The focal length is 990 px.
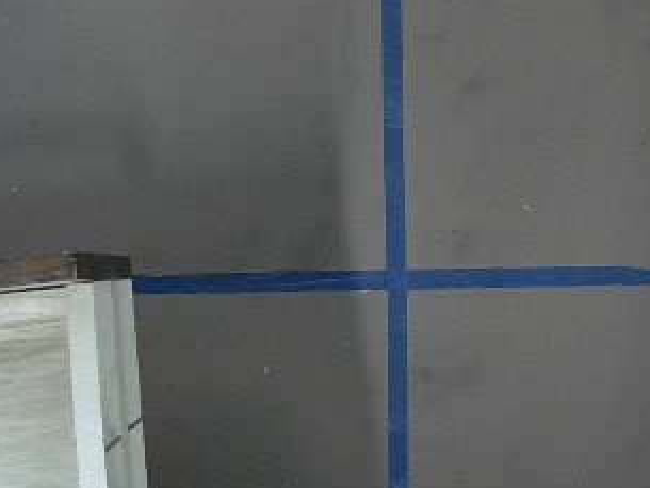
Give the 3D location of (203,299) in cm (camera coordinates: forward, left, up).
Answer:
(49.9, 6.0, -2.7)

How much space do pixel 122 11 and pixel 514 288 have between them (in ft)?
0.781

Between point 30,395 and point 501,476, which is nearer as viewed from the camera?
point 30,395

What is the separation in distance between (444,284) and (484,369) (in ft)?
0.156

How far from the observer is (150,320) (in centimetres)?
50.1

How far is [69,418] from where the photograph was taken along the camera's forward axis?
38.9cm

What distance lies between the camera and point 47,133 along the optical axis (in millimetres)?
492

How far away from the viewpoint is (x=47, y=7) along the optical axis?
48.5 centimetres

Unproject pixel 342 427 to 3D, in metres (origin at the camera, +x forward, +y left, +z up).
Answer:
(0.504, -0.009, -0.091)

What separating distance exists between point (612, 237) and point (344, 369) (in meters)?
0.150

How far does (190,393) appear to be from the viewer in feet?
1.654

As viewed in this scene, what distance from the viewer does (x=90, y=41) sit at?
487 mm

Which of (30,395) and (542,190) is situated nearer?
(30,395)

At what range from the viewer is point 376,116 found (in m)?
0.488

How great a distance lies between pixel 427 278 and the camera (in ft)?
1.628

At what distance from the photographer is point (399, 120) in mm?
488

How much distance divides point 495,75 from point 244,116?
12.7 cm

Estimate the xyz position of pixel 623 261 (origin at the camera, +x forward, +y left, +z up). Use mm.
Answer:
(493, -150, -9)

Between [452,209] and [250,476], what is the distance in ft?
0.549

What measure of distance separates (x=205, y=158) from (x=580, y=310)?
0.202m
